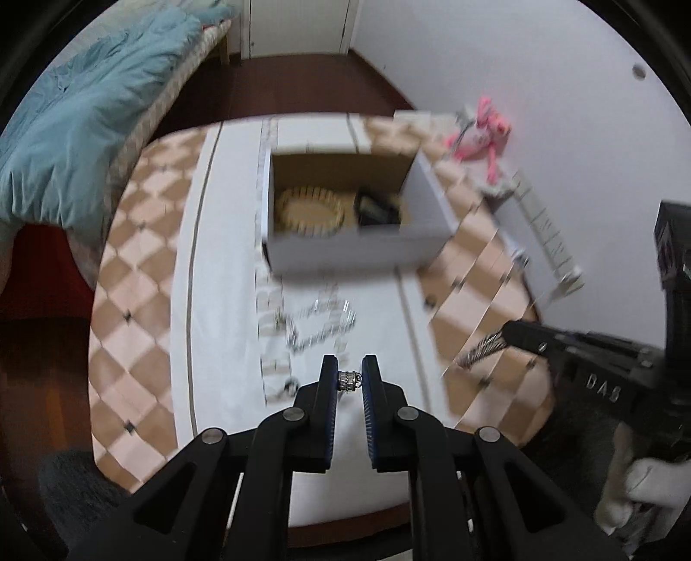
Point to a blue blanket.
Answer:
(77, 121)

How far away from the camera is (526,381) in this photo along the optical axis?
10.46 inches

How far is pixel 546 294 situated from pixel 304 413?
36.86 inches

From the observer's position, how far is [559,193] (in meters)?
0.58

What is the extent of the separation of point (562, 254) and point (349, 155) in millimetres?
755

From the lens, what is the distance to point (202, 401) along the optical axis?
8.15 inches

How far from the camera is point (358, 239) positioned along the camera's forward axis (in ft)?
0.74

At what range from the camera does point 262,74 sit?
4.303ft

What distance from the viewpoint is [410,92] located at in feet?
3.80

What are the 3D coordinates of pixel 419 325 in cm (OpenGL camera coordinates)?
(7.7, -3.3, -27.4)

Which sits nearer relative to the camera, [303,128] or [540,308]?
[303,128]

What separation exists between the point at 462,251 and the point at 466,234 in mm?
33

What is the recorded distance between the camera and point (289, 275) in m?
0.27

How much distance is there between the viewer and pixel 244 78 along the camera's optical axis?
126.4cm

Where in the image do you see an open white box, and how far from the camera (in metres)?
[358, 255], 0.254 metres

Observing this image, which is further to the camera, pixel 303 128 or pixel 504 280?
pixel 303 128

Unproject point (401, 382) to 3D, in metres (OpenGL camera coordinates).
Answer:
(0.053, -0.087, -0.247)

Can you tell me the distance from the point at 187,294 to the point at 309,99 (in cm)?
145.8

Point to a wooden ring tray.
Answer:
[309, 211]
